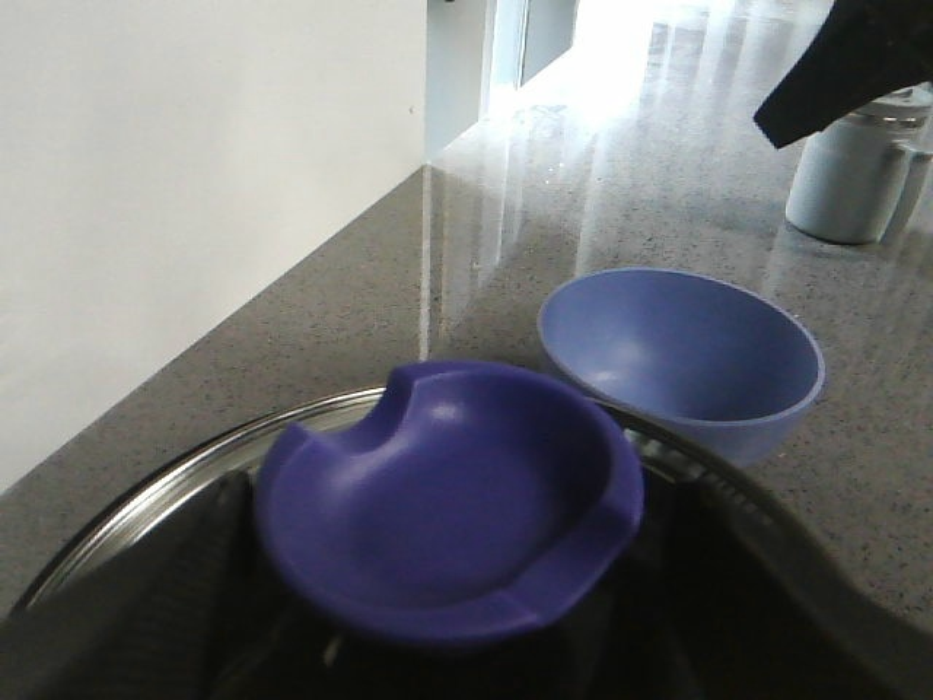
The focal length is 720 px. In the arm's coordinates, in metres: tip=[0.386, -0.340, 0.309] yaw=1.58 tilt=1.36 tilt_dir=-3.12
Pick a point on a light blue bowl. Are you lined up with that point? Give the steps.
Light blue bowl: pixel (688, 350)
Where the gripper would land, going straight down: (464, 525)
Error right in the image ≈ 0.143 m
Error up in the image ≈ 0.291 m
Image right, in the arm's axes = (cos(yaw), sin(yaw)) = (cos(1.58), sin(1.58)) = (-0.009, 1.000)
Image up, in the arm's axes = (-sin(yaw), cos(yaw)) = (-1.000, -0.009)
Move = error right × image right + error up × image up = 0.143 × (-0.009, 1.000) + 0.291 × (-1.000, -0.009) = (-0.292, 0.140) m
Target = tip + move = (0.386, -0.340) + (-0.292, 0.140) = (0.094, -0.200) m
Distance to move = √((-0.292)² + 0.140²) = 0.324 m
Lined up (within 0.02 m)? 0.324 ≥ 0.02, so no
